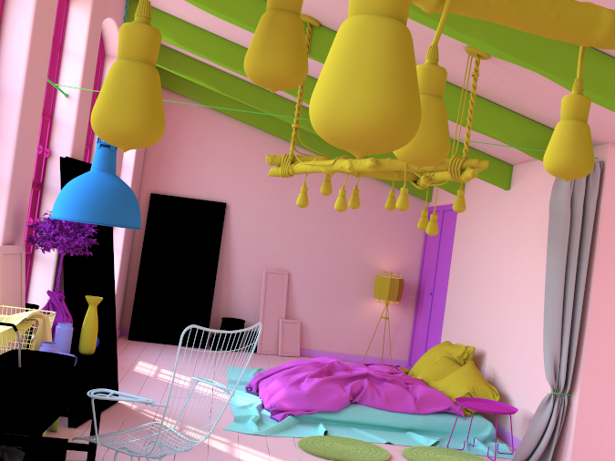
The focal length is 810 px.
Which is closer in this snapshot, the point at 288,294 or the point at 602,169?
the point at 602,169

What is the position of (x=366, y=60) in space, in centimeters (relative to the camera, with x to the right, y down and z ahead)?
(5, -15, 69)

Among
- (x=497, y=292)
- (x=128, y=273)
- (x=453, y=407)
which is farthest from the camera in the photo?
(x=128, y=273)

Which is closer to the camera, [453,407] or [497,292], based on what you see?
[453,407]

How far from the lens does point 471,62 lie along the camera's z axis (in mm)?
6052

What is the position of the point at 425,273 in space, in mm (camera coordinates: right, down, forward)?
(1832, 669, 12450)

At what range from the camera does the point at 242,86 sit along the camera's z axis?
1063 cm

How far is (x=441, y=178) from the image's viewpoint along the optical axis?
20.7 feet

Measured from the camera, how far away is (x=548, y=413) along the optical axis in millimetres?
6899

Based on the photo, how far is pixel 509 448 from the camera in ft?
26.1

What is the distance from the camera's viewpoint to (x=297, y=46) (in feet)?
4.07

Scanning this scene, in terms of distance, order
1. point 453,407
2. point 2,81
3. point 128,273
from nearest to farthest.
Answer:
1. point 2,81
2. point 453,407
3. point 128,273

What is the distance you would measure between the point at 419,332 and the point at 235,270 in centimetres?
298

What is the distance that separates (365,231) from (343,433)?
5383 millimetres

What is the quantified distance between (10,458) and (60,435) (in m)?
2.35

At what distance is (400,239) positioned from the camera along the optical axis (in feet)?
41.8

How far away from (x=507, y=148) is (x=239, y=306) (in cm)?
553

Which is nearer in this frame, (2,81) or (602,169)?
(2,81)

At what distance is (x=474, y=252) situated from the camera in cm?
1012

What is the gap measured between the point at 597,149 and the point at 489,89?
1.16m

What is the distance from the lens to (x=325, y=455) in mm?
6681

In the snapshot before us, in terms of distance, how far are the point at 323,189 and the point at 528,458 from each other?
3.03m

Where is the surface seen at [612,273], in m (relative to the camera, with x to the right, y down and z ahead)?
(2.59, 0.37, 6.79)
